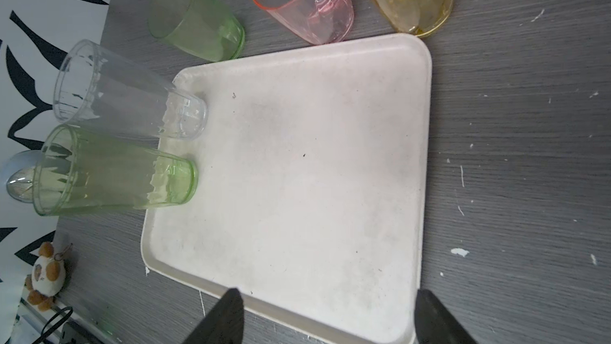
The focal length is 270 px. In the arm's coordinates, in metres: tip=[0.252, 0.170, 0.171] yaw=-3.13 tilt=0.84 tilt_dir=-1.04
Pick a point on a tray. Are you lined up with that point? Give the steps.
Tray: pixel (298, 224)
Spot straight below the gripper: (428, 254)
Error right in the image ≈ -0.129 m
Error up in the image ≈ 0.020 m
Image right, in the arm's axes = (cos(yaw), sin(yaw)) = (cos(-3.13), sin(-3.13)) = (-1.000, -0.012)
Image up, in the arm's axes = (-sin(yaw), cos(yaw)) = (0.012, -1.000)
Move = error right × image right + error up × image up = -0.129 × (-1.000, -0.012) + 0.020 × (0.012, -1.000) = (0.129, -0.018) m
Goal = tip + move = (0.252, 0.170) + (0.129, -0.018) = (0.381, 0.152) m
Length of the move = √(0.129² + (-0.018)²) = 0.130 m
Lined up (within 0.02 m)? 0.130 ≥ 0.02, so no
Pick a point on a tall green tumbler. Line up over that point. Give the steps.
Tall green tumbler: pixel (193, 21)
Spot straight below the gripper: (428, 254)
Error right in the image ≈ -0.219 m
Error up in the image ≈ 0.226 m
Image right, in the arm's axes = (cos(yaw), sin(yaw)) = (cos(-3.13), sin(-3.13)) = (-1.000, -0.012)
Image up, in the arm's axes = (-sin(yaw), cos(yaw)) = (0.012, -1.000)
Move = error right × image right + error up × image up = -0.219 × (-1.000, -0.012) + 0.226 × (0.012, -1.000) = (0.222, -0.223) m
Goal = tip + move = (0.252, 0.170) + (0.222, -0.223) = (0.474, -0.053) m
Length of the move = √(0.222² + (-0.223)²) = 0.315 m
Lined up before moving (within 0.02 m)? 0.315 ≥ 0.02, so no
